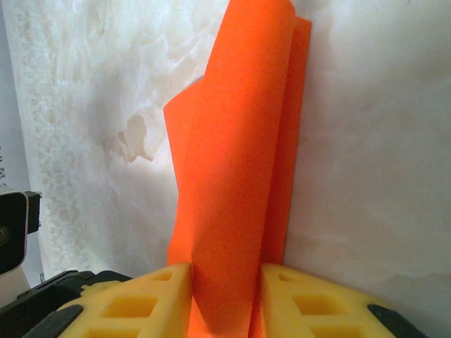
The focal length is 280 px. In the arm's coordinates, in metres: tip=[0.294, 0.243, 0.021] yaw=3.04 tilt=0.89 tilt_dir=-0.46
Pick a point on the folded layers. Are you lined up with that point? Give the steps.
Folded layers: pixel (239, 141)
Spot straight below the gripper: (227, 276)
Offset right in the image ≈ 0.006 m
Offset up in the image ≈ 0.045 m
Image right, in the arm's axes = (cos(yaw), sin(yaw)) = (cos(3.04), sin(3.04)) = (-0.995, 0.101)
Image up, in the arm's axes = (-sin(yaw), cos(yaw)) = (-0.101, -0.995)
Move = offset right × image right + offset up × image up = 0.006 × (-0.995, 0.101) + 0.045 × (-0.101, -0.995) = (-0.011, -0.044) m
New position = tip + move = (0.294, 0.243) + (-0.011, -0.044) = (0.283, 0.199) m
Length of the move = √((-0.011)² + (-0.044)²) = 0.045 m
Lined up (within 0.02 m)? 0.045 ≥ 0.02, so no
